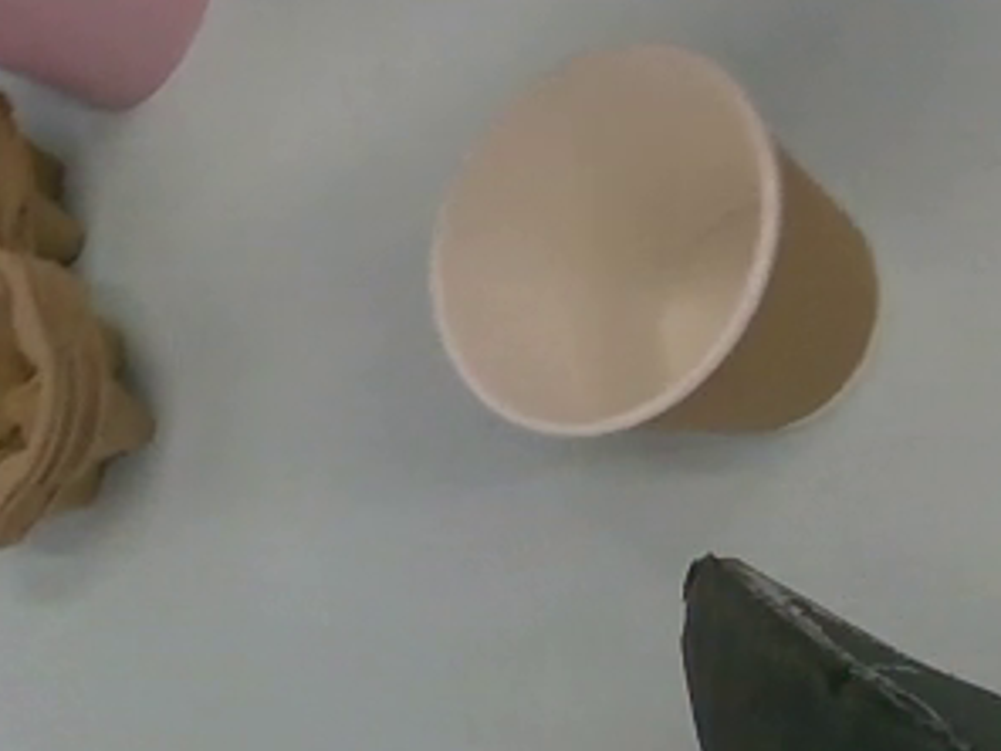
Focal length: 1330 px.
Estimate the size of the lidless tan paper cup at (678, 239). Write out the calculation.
Real size ≈ 10.2 cm
Opposite edges: (433, 245), (862, 236)
Size in pixels = √((862 - 433)² + (245 - 236)²) = 429 px
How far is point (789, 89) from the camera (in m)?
0.358
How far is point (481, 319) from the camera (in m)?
0.324
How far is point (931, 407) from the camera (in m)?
0.320
